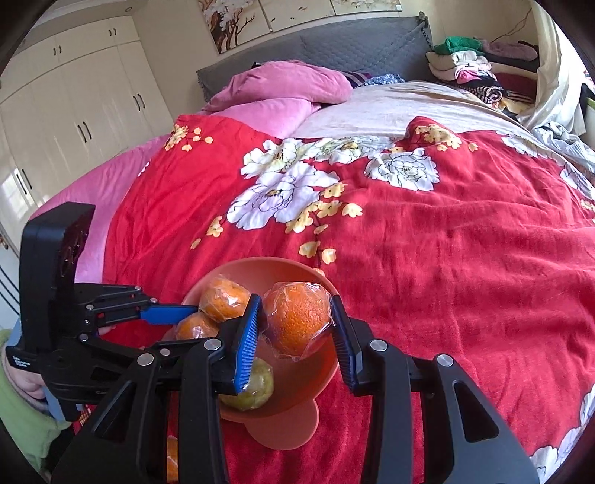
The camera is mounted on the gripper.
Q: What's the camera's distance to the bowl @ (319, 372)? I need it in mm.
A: 123 mm
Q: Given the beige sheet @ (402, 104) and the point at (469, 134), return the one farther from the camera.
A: the beige sheet @ (402, 104)
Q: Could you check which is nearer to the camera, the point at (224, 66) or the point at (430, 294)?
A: the point at (430, 294)
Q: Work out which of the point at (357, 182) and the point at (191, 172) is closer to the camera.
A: the point at (357, 182)
